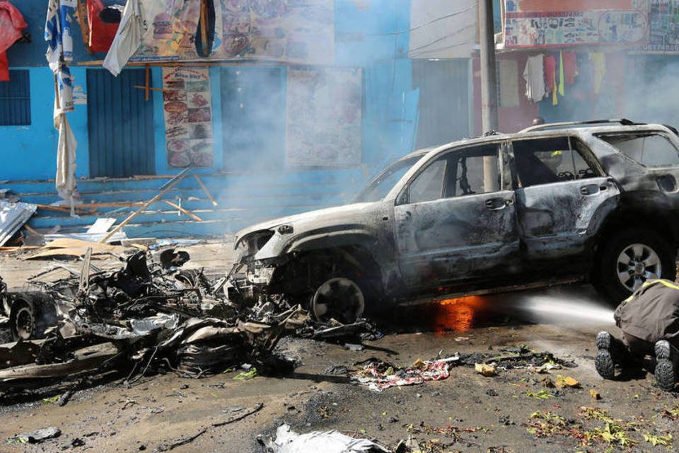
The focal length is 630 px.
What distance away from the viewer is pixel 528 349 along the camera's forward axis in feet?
17.8

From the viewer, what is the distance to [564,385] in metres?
4.61

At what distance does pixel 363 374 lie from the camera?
4.93 metres

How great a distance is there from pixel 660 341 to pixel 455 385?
1.45m

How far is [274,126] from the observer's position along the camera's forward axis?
49.4 ft

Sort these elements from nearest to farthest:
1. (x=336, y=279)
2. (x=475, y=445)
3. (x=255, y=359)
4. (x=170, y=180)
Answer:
(x=475, y=445) → (x=255, y=359) → (x=336, y=279) → (x=170, y=180)

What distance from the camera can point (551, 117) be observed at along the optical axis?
16516 mm

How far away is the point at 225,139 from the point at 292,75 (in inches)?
86.9

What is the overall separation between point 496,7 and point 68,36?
33.2ft

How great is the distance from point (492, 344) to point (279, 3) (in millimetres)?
11117

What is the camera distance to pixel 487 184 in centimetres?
663

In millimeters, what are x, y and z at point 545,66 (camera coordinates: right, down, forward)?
(5073, -3925, 15523)

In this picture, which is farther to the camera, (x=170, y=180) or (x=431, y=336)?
(x=170, y=180)

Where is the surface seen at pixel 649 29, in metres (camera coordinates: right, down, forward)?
(7.83, -4.97, 15.92)

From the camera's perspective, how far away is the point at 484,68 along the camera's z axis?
9.16m

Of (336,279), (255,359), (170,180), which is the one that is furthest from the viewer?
(170,180)

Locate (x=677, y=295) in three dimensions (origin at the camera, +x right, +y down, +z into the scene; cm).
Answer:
(233, 48, 436)

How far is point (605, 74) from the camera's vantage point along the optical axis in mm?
16234

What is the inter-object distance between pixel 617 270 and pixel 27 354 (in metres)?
5.39

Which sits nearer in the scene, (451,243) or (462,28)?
(451,243)

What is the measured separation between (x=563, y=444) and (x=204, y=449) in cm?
211

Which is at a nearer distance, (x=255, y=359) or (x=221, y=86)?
(x=255, y=359)

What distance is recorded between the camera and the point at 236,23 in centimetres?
1440
